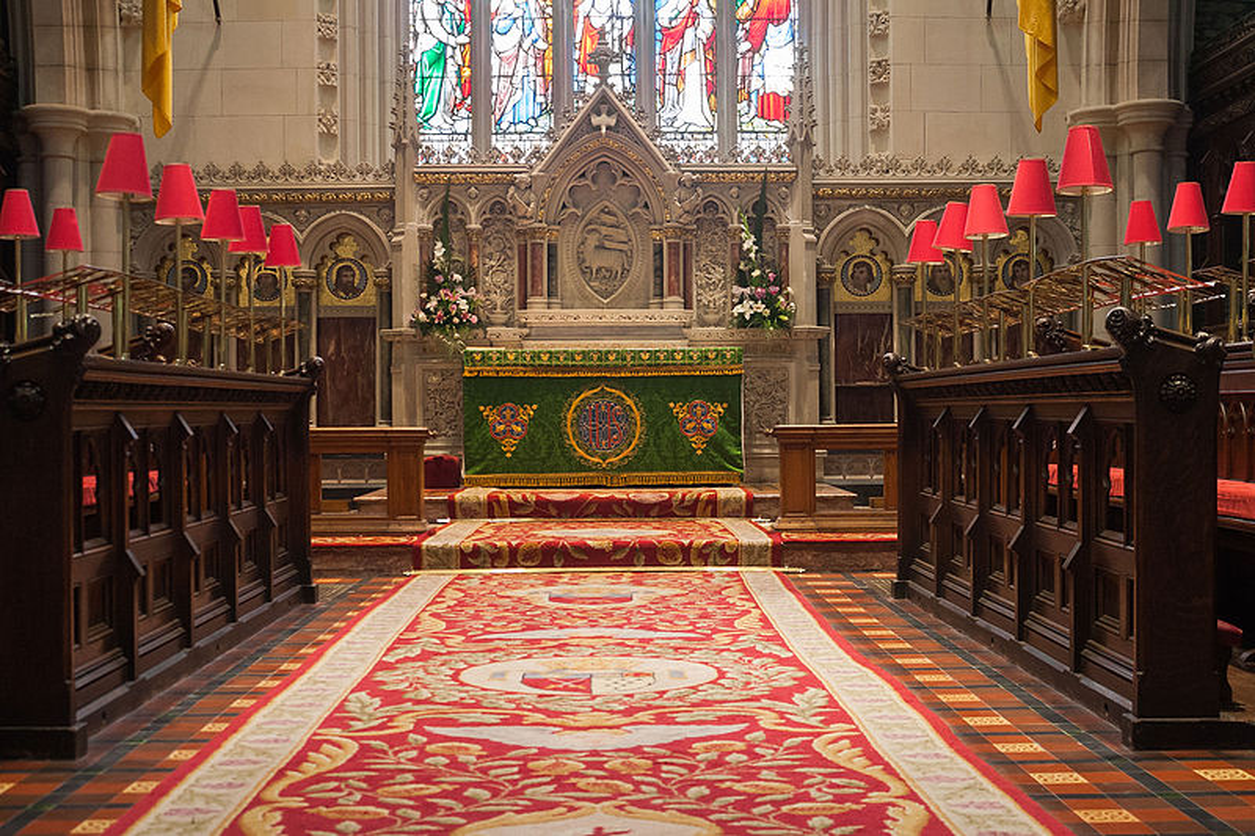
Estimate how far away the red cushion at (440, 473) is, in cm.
921.1
